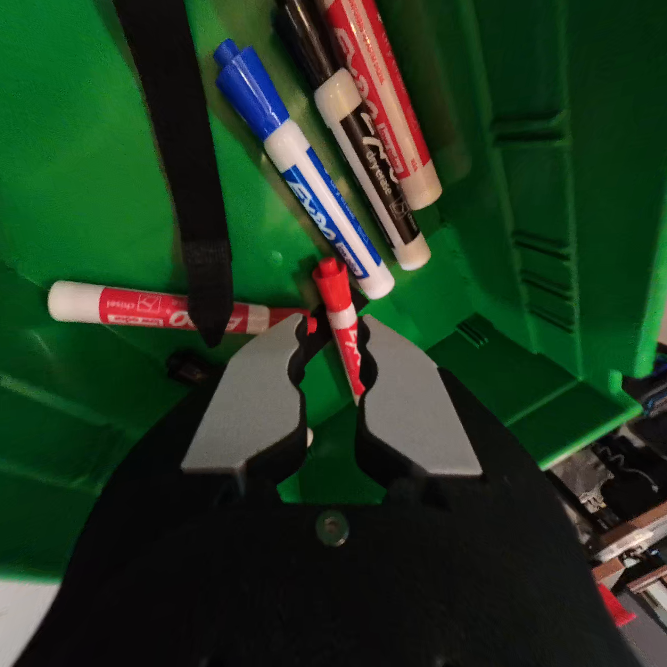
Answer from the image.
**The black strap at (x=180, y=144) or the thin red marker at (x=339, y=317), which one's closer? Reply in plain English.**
The black strap is closest.

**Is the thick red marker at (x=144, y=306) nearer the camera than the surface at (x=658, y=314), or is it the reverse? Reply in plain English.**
Closer: the surface at (x=658, y=314)

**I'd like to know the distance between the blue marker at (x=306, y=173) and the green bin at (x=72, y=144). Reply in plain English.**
Estimated: 91 millimetres.

